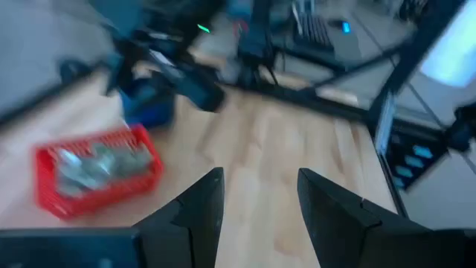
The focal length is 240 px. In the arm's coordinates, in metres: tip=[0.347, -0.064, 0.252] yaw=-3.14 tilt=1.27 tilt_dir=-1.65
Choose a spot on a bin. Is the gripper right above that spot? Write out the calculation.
Bin: pixel (97, 175)
Where the gripper would land: below the picture
Gap right in the picture ≈ -0.158 m
Gap up in the picture ≈ 0.151 m
Picture right, in the arm's axes = (cos(yaw), sin(yaw)) = (cos(-3.14), sin(-3.14)) = (-1.000, -0.002)
Picture up, in the arm's axes = (-sin(yaw), cos(yaw)) = (0.002, -1.000)
Move = gap right × picture right + gap up × picture up = -0.158 × (-1.000, -0.002) + 0.151 × (0.002, -1.000) = (0.158, -0.151) m
Goal = tip + move = (0.347, -0.064) + (0.158, -0.151) = (0.505, -0.215) m
Distance to move = √(0.158² + (-0.151)²) = 0.219 m
Lined up (within 0.02 m)? 0.219 ≥ 0.02, so no
